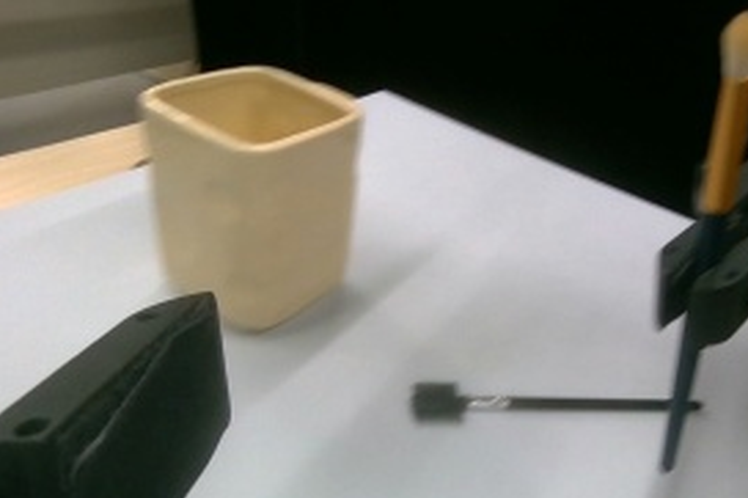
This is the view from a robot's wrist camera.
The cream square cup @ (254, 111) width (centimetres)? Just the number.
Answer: 9.8
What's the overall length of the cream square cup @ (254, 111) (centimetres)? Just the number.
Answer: 13.8
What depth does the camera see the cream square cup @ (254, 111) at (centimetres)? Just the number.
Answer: 33.1
